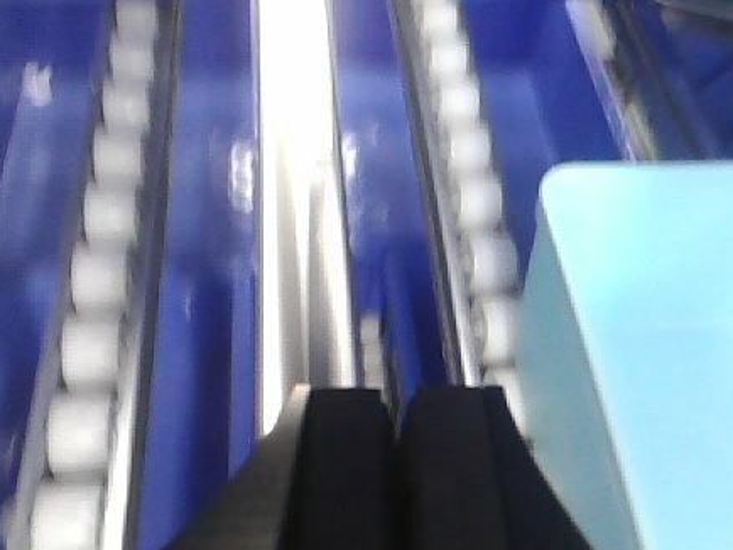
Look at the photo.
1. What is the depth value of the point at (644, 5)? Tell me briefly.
49.4 cm from the camera.
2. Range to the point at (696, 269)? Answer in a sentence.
I'd say 34.2 cm.
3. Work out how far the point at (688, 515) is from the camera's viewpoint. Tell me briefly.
Roughly 33.4 cm.
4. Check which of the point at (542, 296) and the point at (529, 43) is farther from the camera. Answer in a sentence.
The point at (529, 43), it's more distant.
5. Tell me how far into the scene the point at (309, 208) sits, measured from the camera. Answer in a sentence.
It's 43.3 cm away.
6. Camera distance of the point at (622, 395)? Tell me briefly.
About 36.5 cm.
